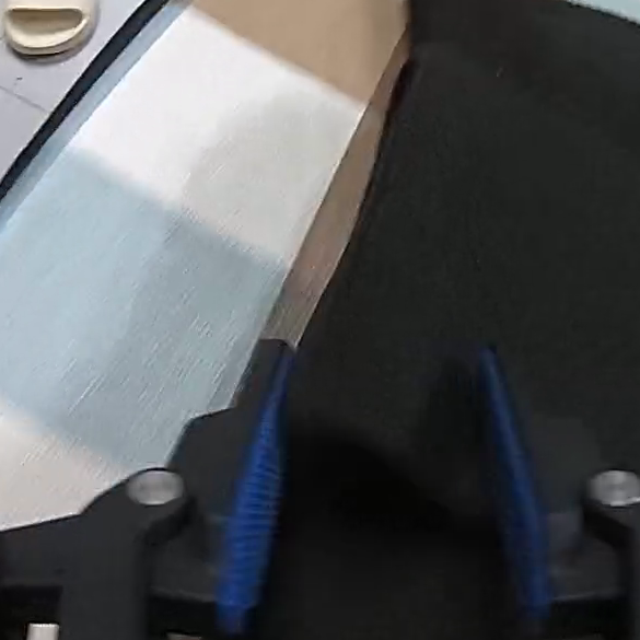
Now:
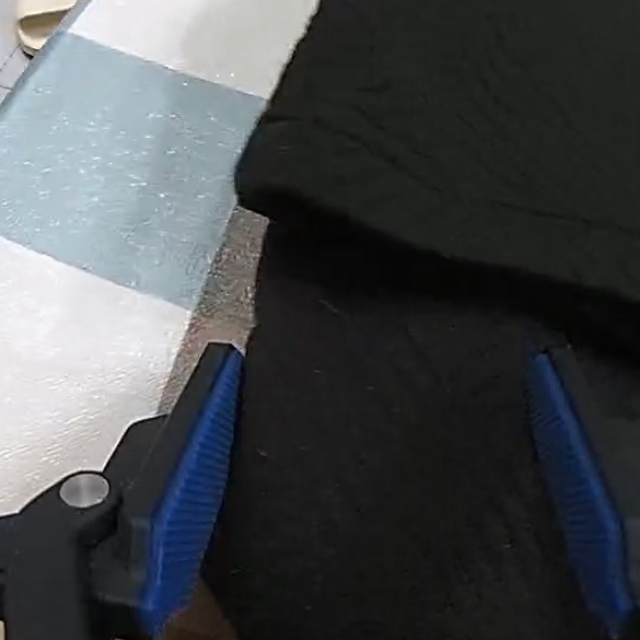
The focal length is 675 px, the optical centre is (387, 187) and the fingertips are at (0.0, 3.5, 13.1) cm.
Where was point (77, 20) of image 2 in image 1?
[87, 120]
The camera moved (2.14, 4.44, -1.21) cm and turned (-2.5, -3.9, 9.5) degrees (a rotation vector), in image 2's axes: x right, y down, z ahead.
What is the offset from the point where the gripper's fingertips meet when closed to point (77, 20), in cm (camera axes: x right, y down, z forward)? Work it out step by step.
Match in image 1: (87, 120)
Lens distortion: too large to triangulate
Depth ≈ 20.5 cm
Right of the camera ≈ -10.5 cm
Down from the camera ≈ -5.6 cm
Offset = (right, down, depth) − fingertips = (-10.5, -5.6, 20.5) − (0.0, 3.5, 13.1) = (-10.5, -9.1, 7.4) cm
Between the fingers? no
